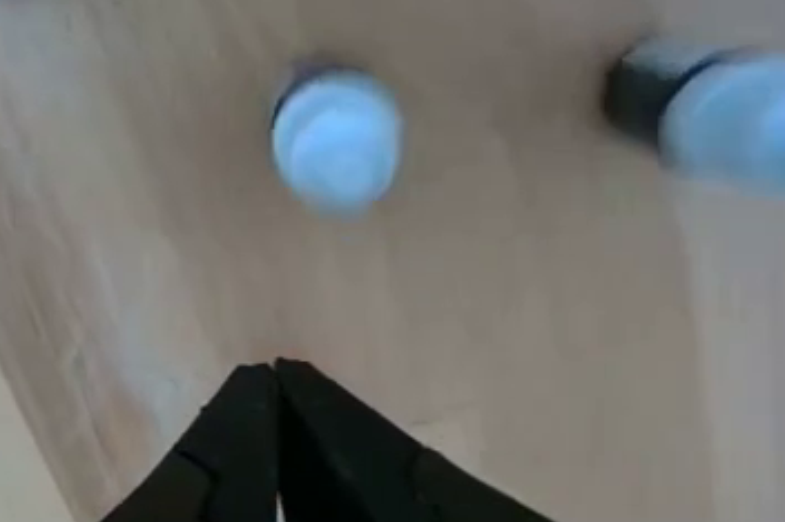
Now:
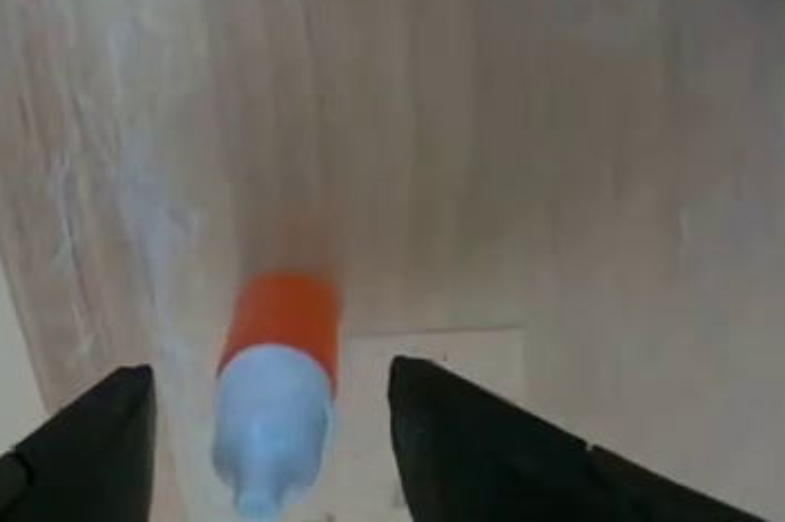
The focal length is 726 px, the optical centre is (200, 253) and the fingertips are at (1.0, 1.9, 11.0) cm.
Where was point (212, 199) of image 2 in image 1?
[198, 362]
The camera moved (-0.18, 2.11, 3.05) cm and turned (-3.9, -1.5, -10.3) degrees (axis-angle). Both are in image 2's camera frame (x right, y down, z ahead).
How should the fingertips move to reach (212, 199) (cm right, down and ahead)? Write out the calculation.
Match in image 1: (198, 362)
Lens distortion: small
Without the rotation = (198, 362) rotated by (3.9, 1.5, 10.3) degrees = (202, 312)
Disparity in y = 312 − 199 = 113 px
Pixels from centre = 312 − 253 = 59 px
Depth = (focal length × move down − pixels from centre × move ahead) / disparity = (726 × 2.11 − 59 × 3.05) / 113 = (1531.86 − 179.95) / 113 = 1351.91 / 113 = 12.0 cm
Right of the camera = (x − centre x) × depth / focal length = (212 − 200) × 12.0 / 726 = 0.2 cm
Down from the camera = (y − centre y) × depth / focal length = (199 − 253) × 12.0 / 726 = -0.9 cm
Offset = (right, down, depth) − fingertips = (0.2, -0.9, 12.0) − (1.0, 1.9, 11.0) = (-0.8, -2.8, 1.0) cm
Would closing now pinch that exact spot? no
